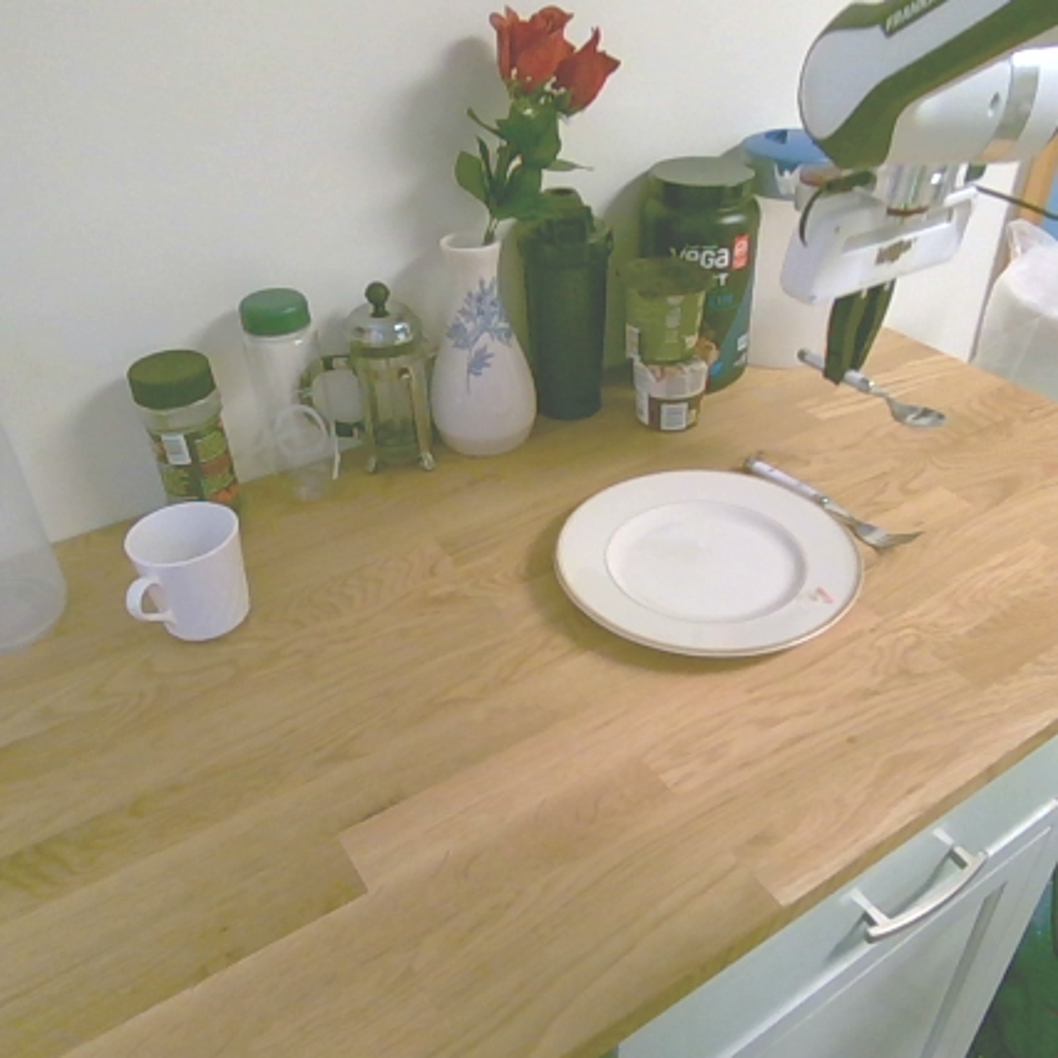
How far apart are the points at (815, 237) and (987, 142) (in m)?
0.143
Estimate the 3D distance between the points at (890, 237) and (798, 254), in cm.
9.1
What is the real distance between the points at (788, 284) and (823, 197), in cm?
7.1
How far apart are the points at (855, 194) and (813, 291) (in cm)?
7.9
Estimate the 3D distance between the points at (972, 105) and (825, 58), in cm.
9.8
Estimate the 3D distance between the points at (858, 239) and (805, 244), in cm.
5.0
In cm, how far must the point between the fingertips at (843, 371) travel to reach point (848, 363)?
2.2
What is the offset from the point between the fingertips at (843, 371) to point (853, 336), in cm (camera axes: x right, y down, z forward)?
-0.3, -2.3, -4.2
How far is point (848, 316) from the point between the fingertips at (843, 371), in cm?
6.7
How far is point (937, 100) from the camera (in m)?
0.614
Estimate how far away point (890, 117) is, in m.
0.606
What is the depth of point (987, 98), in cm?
62.0
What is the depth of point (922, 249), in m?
0.838
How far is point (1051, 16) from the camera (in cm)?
48.3
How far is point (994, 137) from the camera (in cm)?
64.2
